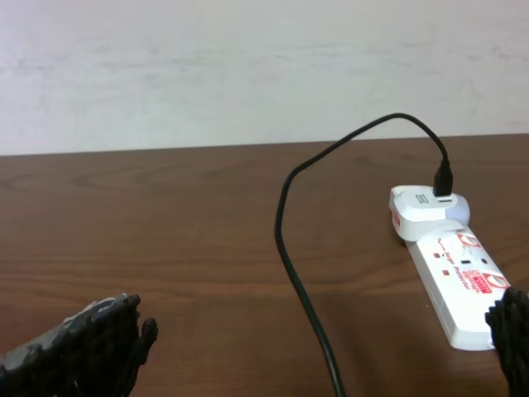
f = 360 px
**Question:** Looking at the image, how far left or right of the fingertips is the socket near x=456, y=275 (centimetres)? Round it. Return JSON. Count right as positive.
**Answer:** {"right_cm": 12}

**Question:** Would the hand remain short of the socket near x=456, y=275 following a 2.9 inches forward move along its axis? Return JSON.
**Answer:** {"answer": true}

